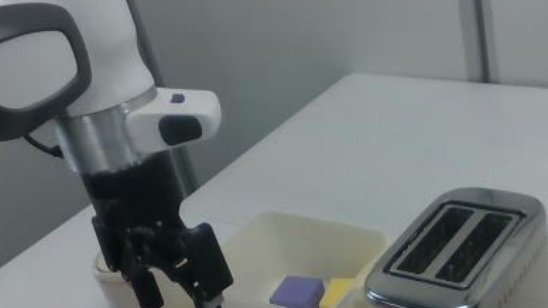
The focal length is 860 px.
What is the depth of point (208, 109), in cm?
67.1
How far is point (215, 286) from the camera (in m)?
0.710
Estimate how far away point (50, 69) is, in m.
0.589
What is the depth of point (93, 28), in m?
0.626
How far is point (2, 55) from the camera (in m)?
0.564
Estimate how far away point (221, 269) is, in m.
0.712
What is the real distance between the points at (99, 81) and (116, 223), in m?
0.121
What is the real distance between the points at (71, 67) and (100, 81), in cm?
4.1
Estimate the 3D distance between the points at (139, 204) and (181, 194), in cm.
4.4
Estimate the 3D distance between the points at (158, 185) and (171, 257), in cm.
6.6
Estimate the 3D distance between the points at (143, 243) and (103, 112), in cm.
12.5
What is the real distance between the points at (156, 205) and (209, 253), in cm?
5.8
